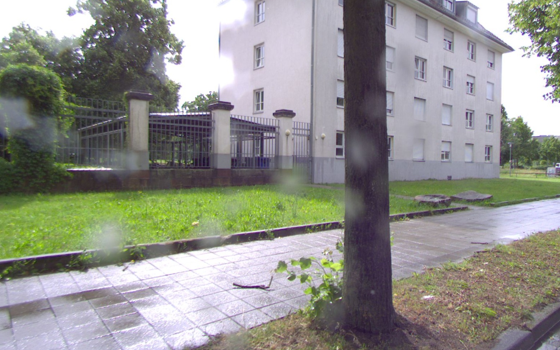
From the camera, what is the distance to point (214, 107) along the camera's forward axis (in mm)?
16157

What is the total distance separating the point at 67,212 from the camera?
8480mm

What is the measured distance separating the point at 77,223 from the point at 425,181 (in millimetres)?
19152

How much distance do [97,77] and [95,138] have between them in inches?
365

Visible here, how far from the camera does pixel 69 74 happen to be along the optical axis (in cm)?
2917

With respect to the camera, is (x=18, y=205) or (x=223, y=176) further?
(x=223, y=176)

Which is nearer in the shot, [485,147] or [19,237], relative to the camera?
[19,237]

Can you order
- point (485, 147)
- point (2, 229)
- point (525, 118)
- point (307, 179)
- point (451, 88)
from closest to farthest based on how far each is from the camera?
1. point (2, 229)
2. point (307, 179)
3. point (451, 88)
4. point (485, 147)
5. point (525, 118)

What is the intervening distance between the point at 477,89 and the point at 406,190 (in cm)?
1972

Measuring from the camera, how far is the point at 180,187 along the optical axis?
15.0 m

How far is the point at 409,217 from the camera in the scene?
9.14m

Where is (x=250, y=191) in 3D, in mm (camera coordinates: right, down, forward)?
(-1068, 599, 13891)

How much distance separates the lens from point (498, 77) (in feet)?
107

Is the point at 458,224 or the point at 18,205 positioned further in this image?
the point at 18,205

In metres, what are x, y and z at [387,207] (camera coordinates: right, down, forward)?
(3.04, 0.87, 10.47)

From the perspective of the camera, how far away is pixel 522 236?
22.7 ft

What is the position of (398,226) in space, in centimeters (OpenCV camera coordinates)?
(256, 106, 805)

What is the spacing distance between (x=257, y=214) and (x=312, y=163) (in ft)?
38.2

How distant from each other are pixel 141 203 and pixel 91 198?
191 cm

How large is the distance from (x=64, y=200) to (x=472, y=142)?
95.9ft

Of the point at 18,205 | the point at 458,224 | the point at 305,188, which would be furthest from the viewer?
the point at 305,188

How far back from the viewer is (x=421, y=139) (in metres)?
25.7

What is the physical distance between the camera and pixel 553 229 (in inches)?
301
